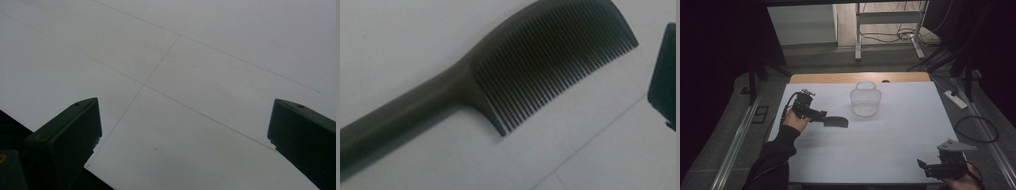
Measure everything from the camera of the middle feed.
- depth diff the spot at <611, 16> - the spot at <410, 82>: 36 millimetres
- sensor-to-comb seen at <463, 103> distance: 179 millimetres
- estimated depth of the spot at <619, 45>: 216 millimetres
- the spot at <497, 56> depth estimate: 185 millimetres
